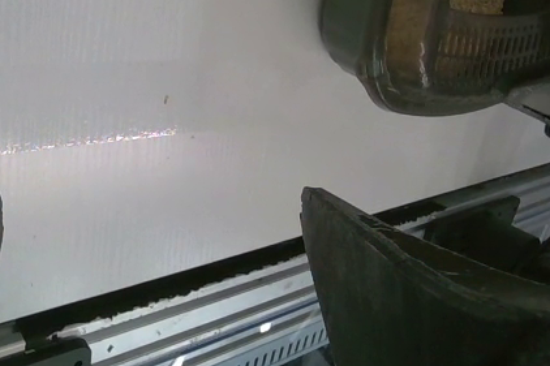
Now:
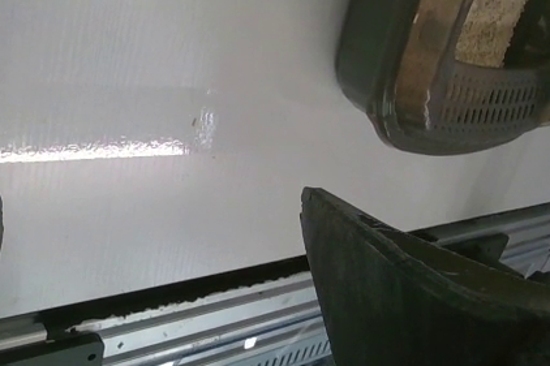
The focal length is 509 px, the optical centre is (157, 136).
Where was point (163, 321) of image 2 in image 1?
[155, 318]
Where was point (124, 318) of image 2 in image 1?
[111, 319]
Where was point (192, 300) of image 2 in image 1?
[185, 293]
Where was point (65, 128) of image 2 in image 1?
[18, 116]
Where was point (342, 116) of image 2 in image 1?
[331, 82]
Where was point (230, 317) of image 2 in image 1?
[228, 308]
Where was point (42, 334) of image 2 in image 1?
[20, 344]
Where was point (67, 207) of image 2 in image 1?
[31, 204]
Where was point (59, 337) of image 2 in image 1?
[39, 347]
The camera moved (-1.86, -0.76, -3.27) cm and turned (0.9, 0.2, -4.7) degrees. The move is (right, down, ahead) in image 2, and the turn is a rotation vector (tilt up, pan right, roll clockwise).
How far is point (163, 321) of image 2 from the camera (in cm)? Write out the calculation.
Same point in image 1: (155, 318)
Lens distortion: small
With the camera's turn undone = (155, 318) rotated by (-0.9, -0.2, 4.7) degrees = (138, 326)
Parallax in x = 138 - 163 = -25 px
Pixels from centre = 138 - 157 = -19 px
Depth = (focal length × move right - pixels from centre × move ahead) / parallax = (509 × (-1.86) - (-19) × (-3.27)) / (-25) = (-946.74 - 62.13) / (-25) = -1008.87 / (-25) = 40.4 cm
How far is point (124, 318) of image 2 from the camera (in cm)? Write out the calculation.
Same point in image 1: (111, 319)
Lens distortion: small
With the camera's turn undone = (111, 319) rotated by (-0.9, -0.2, 4.7) degrees = (94, 324)
Parallax in x = 94 - 124 = -30 px
Pixels from centre = 94 - 157 = -63 px
Depth = (focal length × move right - pixels from centre × move ahead) / parallax = (509 × (-1.86) - (-63) × (-3.27)) / (-30) = (-946.74 - 206.01) / (-30) = -1152.75 / (-30) = 38.4 cm
